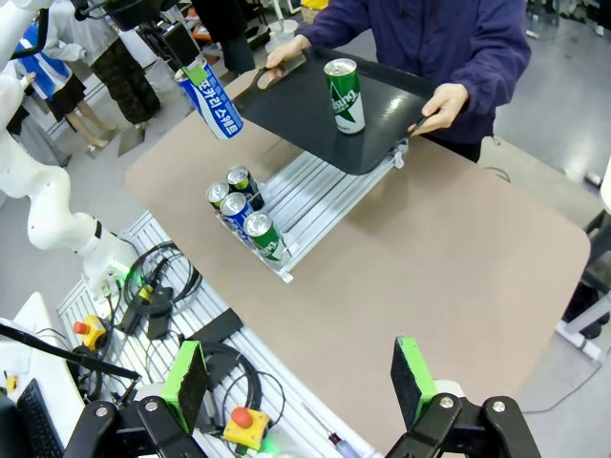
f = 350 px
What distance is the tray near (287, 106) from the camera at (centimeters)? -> 71.7cm.
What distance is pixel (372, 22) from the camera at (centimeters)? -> 78.2cm.
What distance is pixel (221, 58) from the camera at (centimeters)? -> 314.0cm.
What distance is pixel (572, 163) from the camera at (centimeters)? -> 162.2cm.
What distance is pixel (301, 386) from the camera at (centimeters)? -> 71.8cm.
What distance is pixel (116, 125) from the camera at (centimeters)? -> 305.8cm.
